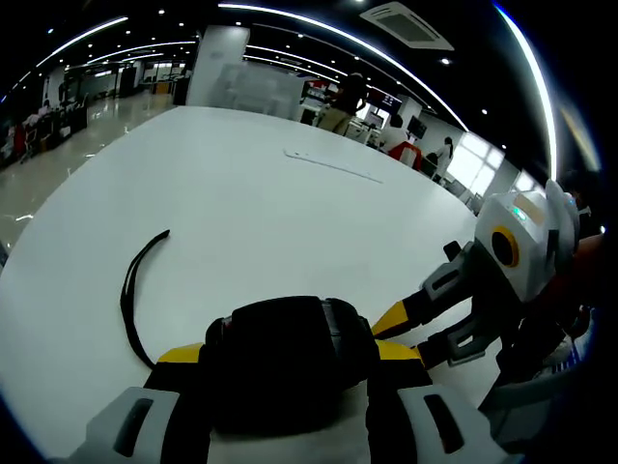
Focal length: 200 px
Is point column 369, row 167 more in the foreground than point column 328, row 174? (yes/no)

No.

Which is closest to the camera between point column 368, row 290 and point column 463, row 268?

point column 463, row 268

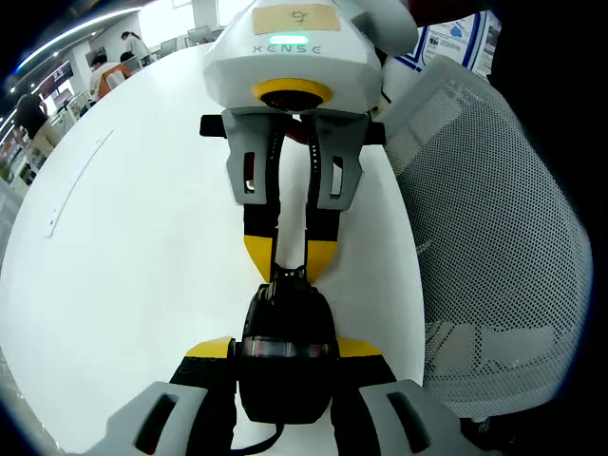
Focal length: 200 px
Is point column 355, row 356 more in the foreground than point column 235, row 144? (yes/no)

Yes.

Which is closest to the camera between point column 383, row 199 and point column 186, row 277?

point column 186, row 277

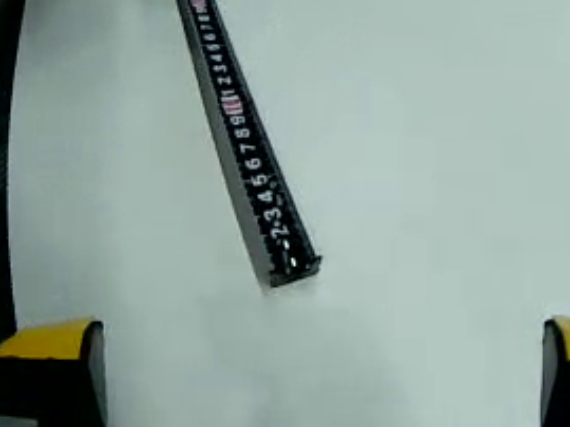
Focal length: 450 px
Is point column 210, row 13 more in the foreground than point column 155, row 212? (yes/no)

No.

